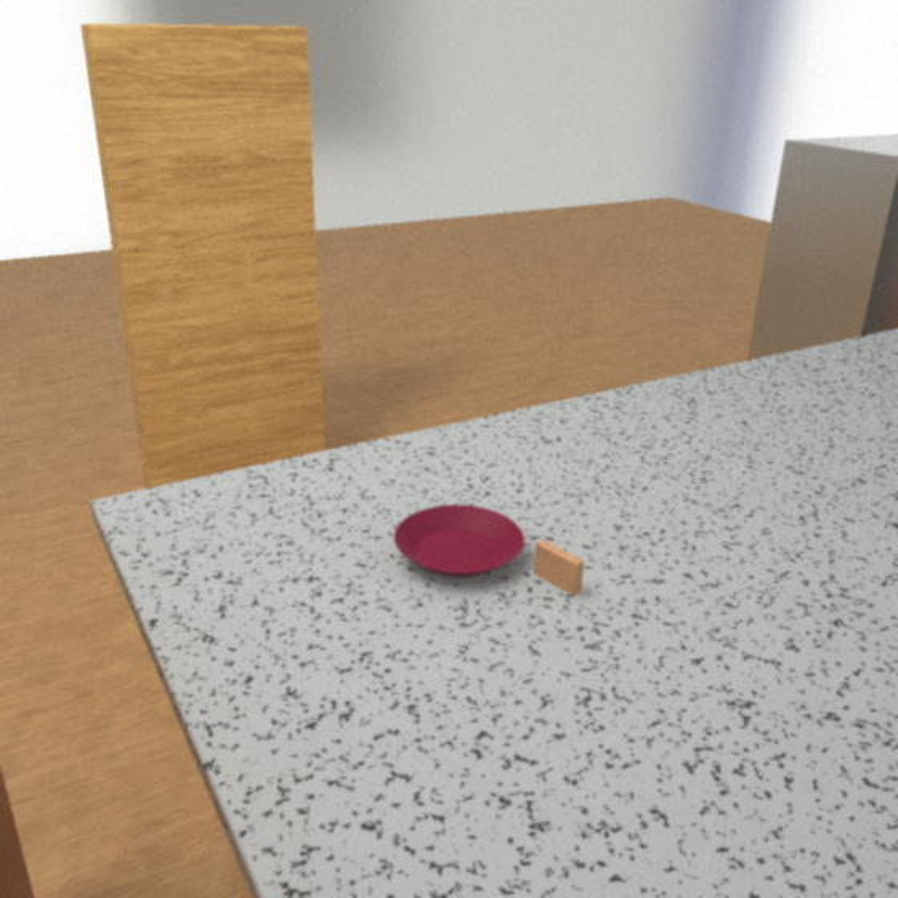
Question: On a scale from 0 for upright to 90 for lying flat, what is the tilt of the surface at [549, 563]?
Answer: 0 degrees.

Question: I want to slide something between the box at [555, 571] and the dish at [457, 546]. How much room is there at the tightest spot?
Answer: 0.7 inches.

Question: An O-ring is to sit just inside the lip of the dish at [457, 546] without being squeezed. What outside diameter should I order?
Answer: 5.6 inches.

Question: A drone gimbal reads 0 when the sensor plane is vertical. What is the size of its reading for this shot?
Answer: 26 degrees.

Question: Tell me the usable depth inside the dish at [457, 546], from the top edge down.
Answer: 0.8 inches.

